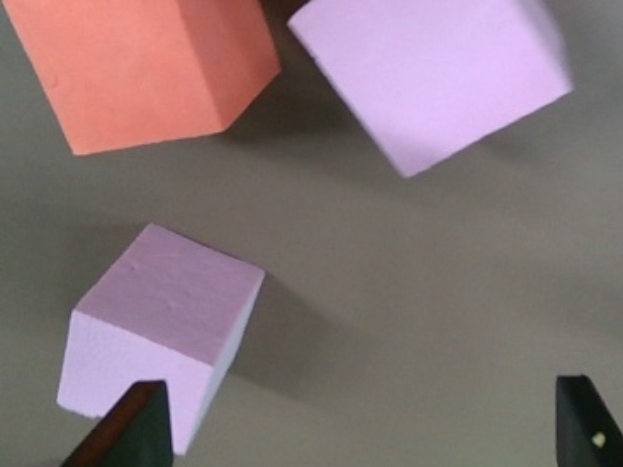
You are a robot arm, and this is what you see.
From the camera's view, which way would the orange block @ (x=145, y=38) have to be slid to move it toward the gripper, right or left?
right

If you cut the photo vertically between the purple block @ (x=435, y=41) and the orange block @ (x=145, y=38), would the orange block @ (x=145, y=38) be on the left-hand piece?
yes

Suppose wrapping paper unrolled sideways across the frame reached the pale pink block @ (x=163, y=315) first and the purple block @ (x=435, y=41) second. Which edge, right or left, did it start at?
left

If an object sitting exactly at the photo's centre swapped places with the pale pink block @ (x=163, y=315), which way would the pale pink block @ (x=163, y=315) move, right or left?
right

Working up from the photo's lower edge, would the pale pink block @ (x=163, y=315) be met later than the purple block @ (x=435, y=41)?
no

